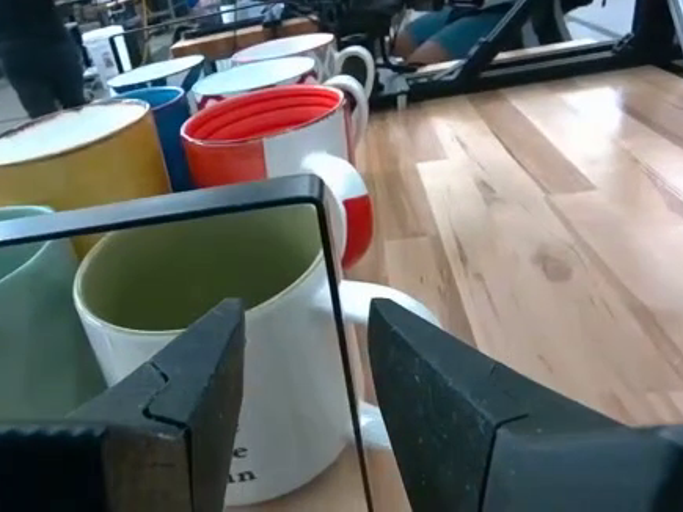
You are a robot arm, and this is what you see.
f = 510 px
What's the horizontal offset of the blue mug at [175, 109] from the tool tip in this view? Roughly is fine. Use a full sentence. The lateral shift required before the jaws line up with the blue mug at [175, 109] is 0.07 meters to the left.
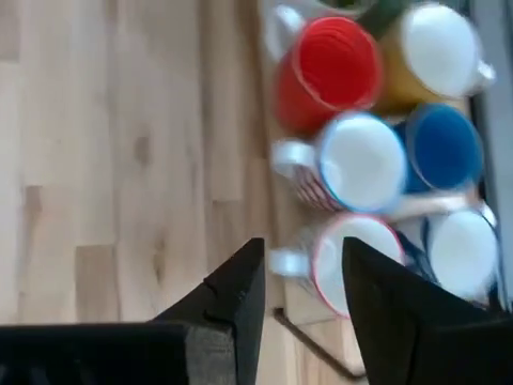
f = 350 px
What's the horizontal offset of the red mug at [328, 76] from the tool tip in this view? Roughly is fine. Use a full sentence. The lateral shift required before the jaws line up with the red mug at [328, 76] is 0.04 meters to the right.
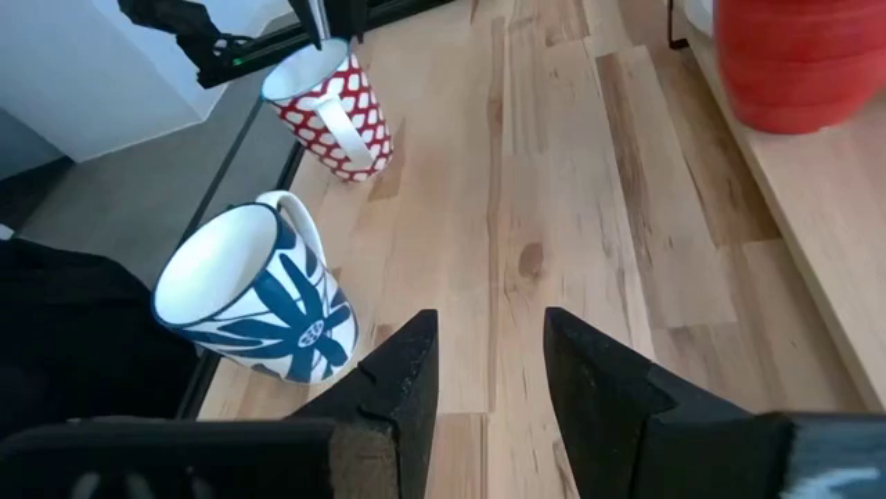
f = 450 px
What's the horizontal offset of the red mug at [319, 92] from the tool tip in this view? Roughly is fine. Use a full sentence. The lateral shift required before the jaws line up with the red mug at [319, 92] is 0.11 meters to the left.
